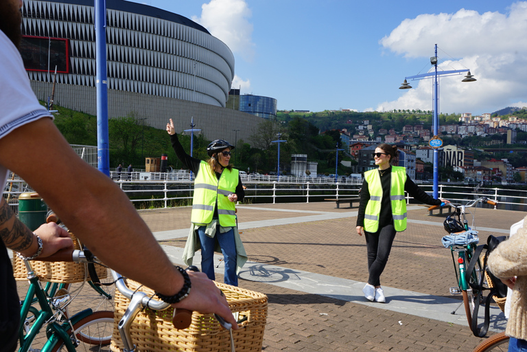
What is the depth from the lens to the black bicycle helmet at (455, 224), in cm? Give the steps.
Opposite edges: (446, 218), (465, 230)
Physical size parallel to the image plane ≈ 26.0 cm
Apparent size = √((465 − 446)² + (230 − 218)²) = 22 px
Focal length ≈ 430 px
Distance = focal length × physical size ÷ apparent size = 430 × 26.0 ÷ 22 = 508.2 cm
